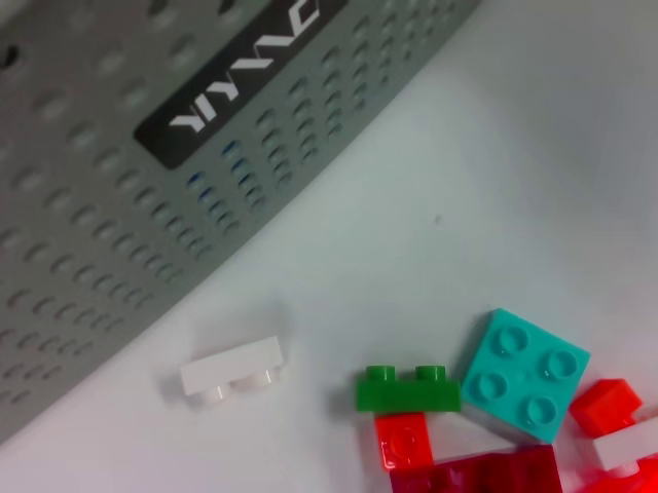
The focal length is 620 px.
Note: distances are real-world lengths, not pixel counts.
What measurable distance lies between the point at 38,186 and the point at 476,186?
0.498 ft

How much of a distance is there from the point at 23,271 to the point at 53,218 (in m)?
0.01

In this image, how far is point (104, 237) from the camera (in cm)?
12.5

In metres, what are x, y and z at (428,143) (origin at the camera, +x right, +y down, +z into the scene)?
(0.037, -0.037, 0.218)

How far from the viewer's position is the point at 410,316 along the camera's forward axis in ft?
0.68

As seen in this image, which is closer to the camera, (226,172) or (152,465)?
(226,172)

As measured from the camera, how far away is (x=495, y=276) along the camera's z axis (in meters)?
0.21

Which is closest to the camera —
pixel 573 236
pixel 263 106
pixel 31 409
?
pixel 263 106

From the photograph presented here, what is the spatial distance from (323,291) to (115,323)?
0.227 ft

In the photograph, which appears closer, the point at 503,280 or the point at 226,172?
the point at 226,172

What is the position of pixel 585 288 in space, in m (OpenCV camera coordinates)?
(0.086, 0.012, 0.206)

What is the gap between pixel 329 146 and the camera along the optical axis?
7.35 inches

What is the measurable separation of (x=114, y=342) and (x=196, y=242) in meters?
0.04

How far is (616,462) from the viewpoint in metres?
0.18

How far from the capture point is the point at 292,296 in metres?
0.21

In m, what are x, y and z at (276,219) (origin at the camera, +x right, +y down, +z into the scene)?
(-0.016, -0.011, 0.215)

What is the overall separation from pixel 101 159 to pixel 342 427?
0.13 meters

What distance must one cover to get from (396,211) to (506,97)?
0.06m

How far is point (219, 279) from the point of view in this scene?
211mm

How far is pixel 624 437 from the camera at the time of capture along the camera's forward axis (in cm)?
18.4

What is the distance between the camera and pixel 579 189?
0.21 metres

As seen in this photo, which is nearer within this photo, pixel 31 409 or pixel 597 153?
pixel 31 409

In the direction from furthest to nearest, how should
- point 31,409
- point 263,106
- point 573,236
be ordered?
point 573,236
point 31,409
point 263,106
